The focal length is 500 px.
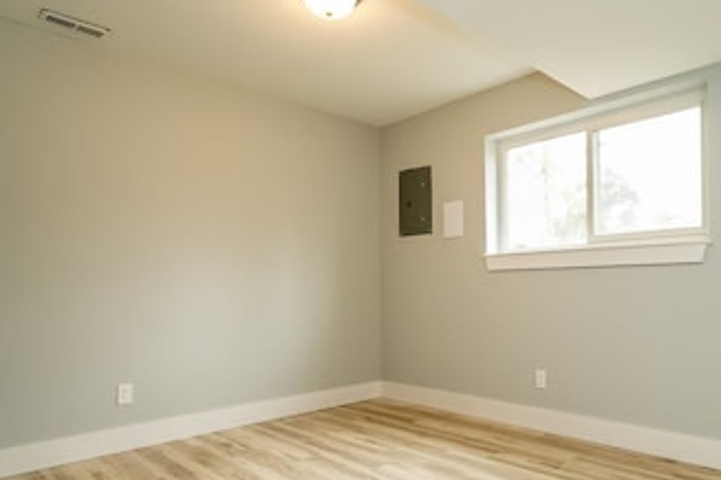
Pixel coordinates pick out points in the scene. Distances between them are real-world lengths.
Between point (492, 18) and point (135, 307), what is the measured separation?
2.50m

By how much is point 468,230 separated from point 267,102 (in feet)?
5.44

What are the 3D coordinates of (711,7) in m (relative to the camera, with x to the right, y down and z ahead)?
(1.37, -0.90, 1.78)

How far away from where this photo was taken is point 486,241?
335 cm

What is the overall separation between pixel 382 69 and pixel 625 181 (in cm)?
164

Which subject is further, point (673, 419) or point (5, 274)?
point (5, 274)

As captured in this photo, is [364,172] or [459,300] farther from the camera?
[364,172]

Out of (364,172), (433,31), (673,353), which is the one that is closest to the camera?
(673,353)

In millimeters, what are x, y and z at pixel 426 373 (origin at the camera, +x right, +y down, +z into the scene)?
(550, 1042, 3718)

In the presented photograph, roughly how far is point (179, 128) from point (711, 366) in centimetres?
330

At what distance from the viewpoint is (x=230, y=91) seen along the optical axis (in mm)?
3594

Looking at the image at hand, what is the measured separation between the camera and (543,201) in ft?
10.5

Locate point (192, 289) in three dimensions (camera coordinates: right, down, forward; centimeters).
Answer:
(-98, 34, 335)

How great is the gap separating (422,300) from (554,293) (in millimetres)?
1177

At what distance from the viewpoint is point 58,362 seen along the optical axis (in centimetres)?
294

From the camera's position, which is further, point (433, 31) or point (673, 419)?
point (433, 31)

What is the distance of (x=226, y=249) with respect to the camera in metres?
3.49

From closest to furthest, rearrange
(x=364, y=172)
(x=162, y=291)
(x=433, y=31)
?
1. (x=433, y=31)
2. (x=162, y=291)
3. (x=364, y=172)

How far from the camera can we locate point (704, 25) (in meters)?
1.89

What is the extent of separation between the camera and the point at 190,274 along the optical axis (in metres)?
3.35

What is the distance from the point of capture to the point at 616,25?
6.44ft

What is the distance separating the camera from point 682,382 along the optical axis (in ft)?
7.21

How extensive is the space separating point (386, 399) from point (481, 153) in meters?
2.08
